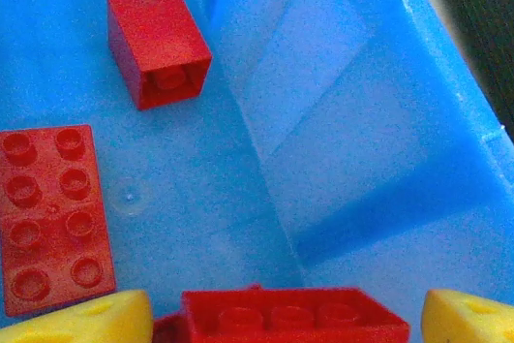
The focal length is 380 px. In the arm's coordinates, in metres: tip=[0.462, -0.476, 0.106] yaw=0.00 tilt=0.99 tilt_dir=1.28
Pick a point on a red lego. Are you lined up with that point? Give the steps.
Red lego: pixel (293, 342)
Going straight down, the gripper lands at: (286, 311)
Gap right in the picture ≈ -0.002 m
Gap up in the picture ≈ -0.007 m
Picture right, in the arm's axes = (cos(yaw), sin(yaw)) = (cos(0.00), sin(0.00)) = (1.000, 0.000)
Picture up, in the arm's axes = (-sin(yaw), cos(yaw)) = (0.000, 1.000)
Move = gap right · picture right + gap up · picture up = -0.002 · (1.000, 0.000) + (-0.007) · (0.000, 1.000) = (-0.002, -0.007) m
Target = tip + move = (0.462, -0.476) + (-0.002, -0.007) = (0.460, -0.483) m
Length of the move = √((-0.002)² + (-0.007)²) = 0.007 m
Lined up (within 0.02 m)? 0.007 < 0.02, so yes
